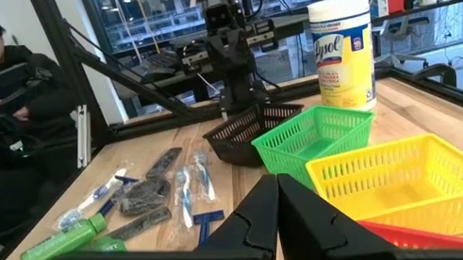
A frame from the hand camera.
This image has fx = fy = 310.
| fingertips nearer the yellow basket at (407, 183) or the green basket at (327, 131) | the yellow basket |
| range to the red basket at (407, 238) from gripper tips | 16.9 centimetres |
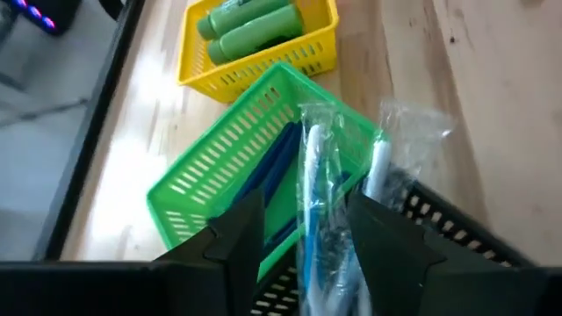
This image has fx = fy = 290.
| fingertips nearer the bottle at (276, 27) or the black basket at (279, 304) | the black basket |
| range to the green basket at (194, 192) from gripper tips | 17.8 centimetres |
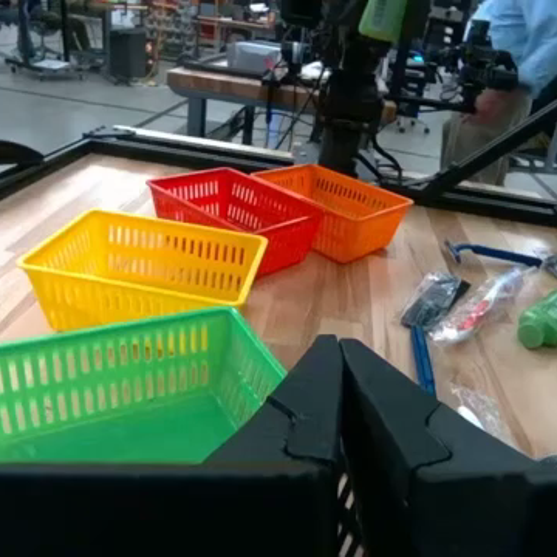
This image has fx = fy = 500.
| range to the green mini bottle at (546, 322) from gripper tips | 42.4 centimetres |
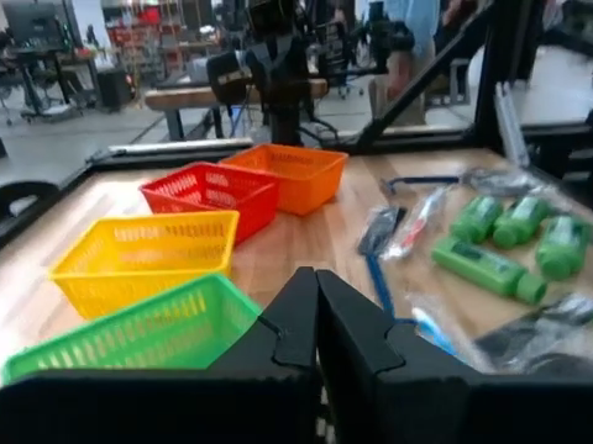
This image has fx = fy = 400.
| range to the green mini bottle at (491, 270) from gripper tips | 34.8 centimetres |
